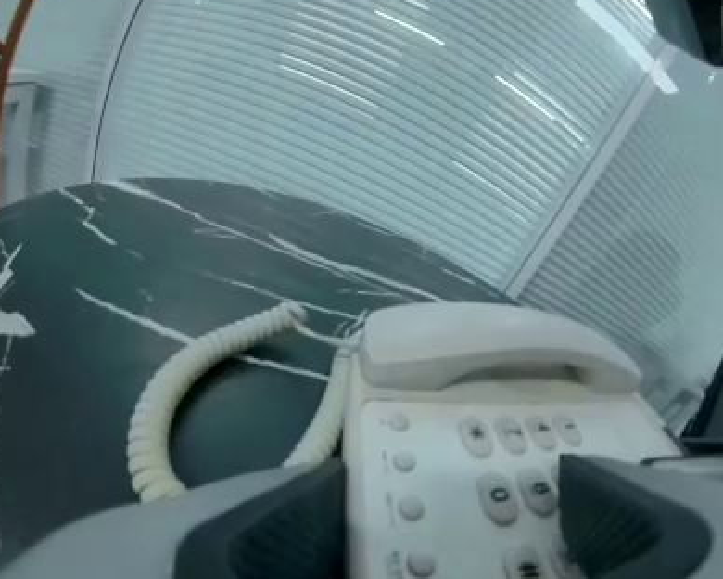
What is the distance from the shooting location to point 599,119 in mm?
433

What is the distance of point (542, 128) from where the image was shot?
474mm

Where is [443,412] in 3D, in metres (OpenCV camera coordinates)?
(0.030, 0.047, 0.097)

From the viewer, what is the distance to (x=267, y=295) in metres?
0.219

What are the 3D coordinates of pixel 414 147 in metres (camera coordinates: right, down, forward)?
(0.095, -0.289, 0.538)

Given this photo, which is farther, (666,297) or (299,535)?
(666,297)

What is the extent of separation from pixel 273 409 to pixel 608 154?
0.749 metres

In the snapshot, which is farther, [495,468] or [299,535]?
[495,468]

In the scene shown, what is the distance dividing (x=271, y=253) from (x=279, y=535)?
25.5 cm

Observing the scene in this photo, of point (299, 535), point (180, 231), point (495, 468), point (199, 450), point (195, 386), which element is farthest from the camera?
point (180, 231)

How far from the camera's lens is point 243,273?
232mm

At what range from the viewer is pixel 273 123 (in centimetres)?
56.1

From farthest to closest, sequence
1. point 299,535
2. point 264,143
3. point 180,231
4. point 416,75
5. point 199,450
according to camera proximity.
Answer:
1. point 264,143
2. point 416,75
3. point 180,231
4. point 199,450
5. point 299,535

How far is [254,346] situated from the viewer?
0.551ft

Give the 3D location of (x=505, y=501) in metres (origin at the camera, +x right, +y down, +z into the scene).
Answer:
(0.045, 0.072, 0.069)

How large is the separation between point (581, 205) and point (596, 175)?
0.077 meters

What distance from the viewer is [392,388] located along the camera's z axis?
106 mm

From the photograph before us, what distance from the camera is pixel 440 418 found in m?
0.095

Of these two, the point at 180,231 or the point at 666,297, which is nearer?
the point at 180,231

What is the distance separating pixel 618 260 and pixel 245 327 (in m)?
0.800

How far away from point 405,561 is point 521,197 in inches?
25.33

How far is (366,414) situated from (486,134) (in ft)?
1.959

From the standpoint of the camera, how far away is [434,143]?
529 millimetres
